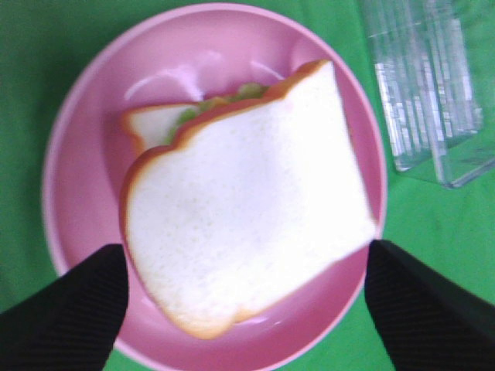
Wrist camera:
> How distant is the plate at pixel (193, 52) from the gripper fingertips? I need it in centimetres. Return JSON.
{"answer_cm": 13.4}
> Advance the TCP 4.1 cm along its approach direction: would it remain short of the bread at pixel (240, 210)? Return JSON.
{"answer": true}
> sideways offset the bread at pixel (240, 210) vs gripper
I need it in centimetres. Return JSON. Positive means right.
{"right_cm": -0.2}
